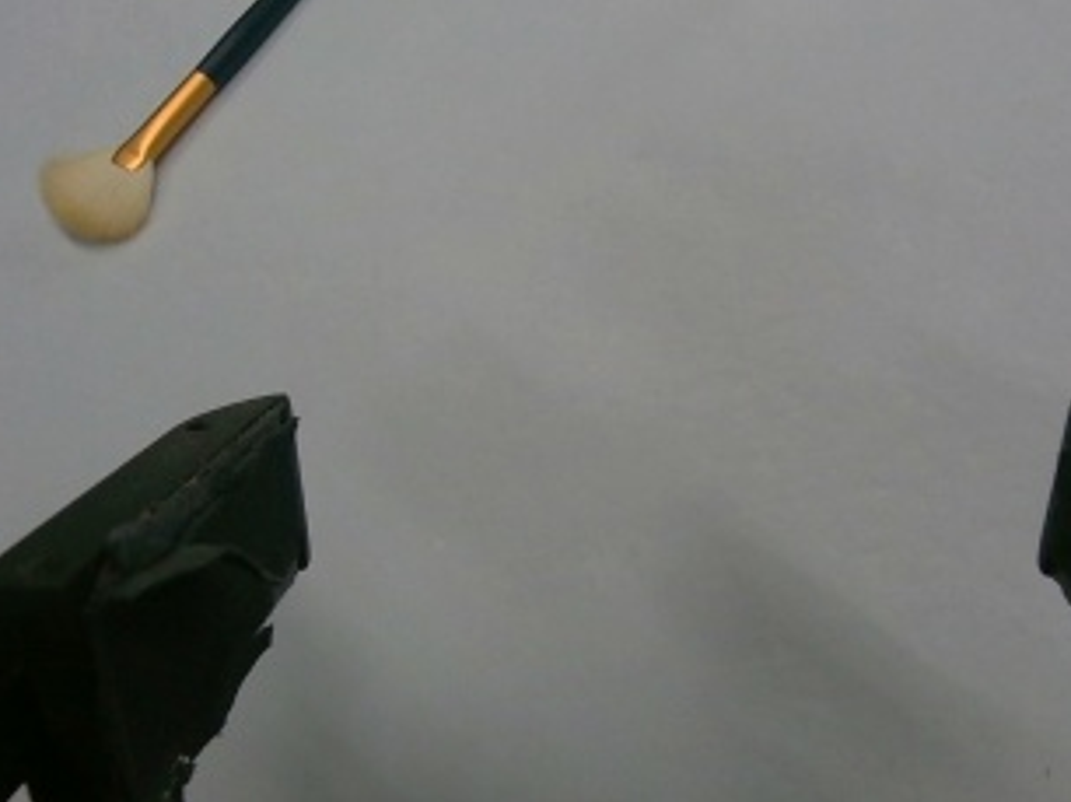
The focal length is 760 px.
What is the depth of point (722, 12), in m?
0.216
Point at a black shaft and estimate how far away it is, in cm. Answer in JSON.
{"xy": [250, 29], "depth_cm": 22.6}
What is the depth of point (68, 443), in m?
0.177
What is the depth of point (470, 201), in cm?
19.6
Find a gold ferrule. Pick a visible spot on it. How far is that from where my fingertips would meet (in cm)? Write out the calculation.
Where the fingertips would meet: at (657, 432), depth ~ 11.2 cm
Gold ferrule: at (162, 127), depth ~ 20.9 cm
Forward = object depth - fingertip depth = 20.9 - 11.2 = 9.7 cm
Right of the fingertips ~ -12.9 cm
Down from the fingertips ~ -7.8 cm
Distance = sqrt(forward**2 + right**2 + down**2) = sqrt(9.7**2 + (-12.9)**2 + (-7.8)**2) = 17.9 cm
